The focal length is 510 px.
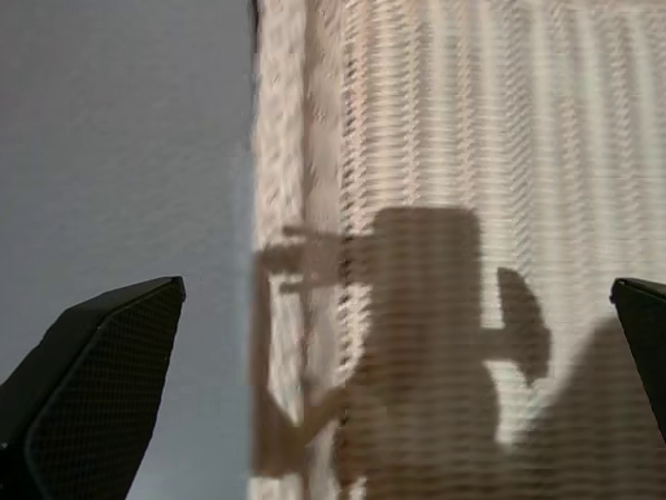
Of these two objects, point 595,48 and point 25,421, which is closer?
point 25,421

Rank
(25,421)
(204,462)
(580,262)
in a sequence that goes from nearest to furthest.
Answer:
(25,421), (580,262), (204,462)

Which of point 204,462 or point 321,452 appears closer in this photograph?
point 321,452

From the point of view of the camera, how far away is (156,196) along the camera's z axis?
2.075 feet

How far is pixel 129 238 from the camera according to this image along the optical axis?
629 millimetres

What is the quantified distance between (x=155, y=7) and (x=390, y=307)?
621 mm

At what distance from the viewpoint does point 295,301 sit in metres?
0.170

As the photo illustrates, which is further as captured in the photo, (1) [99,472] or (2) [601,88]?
(2) [601,88]

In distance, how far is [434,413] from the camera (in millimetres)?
217

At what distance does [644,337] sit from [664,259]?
0.531ft

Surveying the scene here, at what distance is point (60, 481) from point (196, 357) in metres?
0.553

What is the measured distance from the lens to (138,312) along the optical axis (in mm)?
89

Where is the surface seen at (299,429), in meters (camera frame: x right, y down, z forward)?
(-0.011, 0.059, 0.168)

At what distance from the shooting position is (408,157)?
0.234m

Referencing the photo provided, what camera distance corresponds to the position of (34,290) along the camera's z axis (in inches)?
25.01

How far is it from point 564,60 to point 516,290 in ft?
0.377

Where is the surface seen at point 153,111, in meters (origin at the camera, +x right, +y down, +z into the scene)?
(-0.228, -0.177, 0.649)

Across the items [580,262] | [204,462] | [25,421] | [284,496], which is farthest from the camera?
[204,462]

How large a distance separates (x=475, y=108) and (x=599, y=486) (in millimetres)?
176

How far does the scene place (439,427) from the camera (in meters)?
0.216

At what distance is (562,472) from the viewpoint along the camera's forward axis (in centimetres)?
21.4

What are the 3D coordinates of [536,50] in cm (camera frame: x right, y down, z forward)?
(9.9, -9.7, 24.2)
